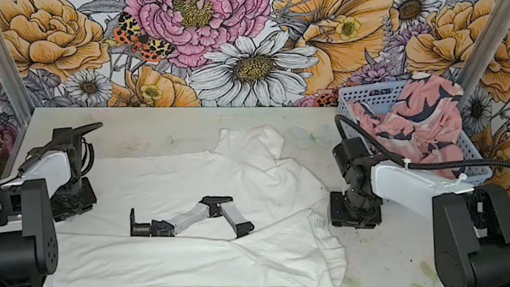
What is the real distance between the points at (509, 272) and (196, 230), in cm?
61.3
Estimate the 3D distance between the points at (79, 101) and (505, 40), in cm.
110.4
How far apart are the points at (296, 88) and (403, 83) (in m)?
0.287
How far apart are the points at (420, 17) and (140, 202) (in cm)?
79.2
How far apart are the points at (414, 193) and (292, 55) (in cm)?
59.5
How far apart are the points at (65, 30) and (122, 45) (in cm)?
13.8
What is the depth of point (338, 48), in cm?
112.2
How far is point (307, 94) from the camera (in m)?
1.244
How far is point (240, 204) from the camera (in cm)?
103.9
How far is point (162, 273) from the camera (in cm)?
93.4
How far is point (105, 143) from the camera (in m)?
1.171
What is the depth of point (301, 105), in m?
1.274
